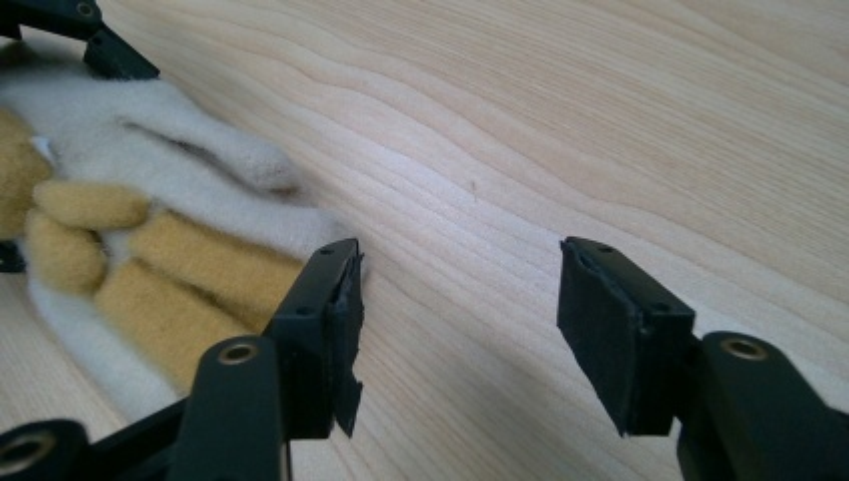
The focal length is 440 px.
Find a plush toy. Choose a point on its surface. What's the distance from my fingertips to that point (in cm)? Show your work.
Where the fingertips would meet: pixel (458, 265), depth ≈ 11.2 cm
Plush toy: pixel (167, 227), depth ≈ 13.9 cm
Forward = object depth − fingertip depth = 13.9 − 11.2 = 2.7 cm
Right of the fingertips ≈ -9.1 cm
Down from the fingertips ≈ -1.1 cm
Distance = √(forward² + right² + down²) = √(2.7² + (-9.1)² + (-1.1)²) = 9.6 cm
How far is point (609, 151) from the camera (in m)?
0.166
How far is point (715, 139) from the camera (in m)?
0.162
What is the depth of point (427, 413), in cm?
12.9
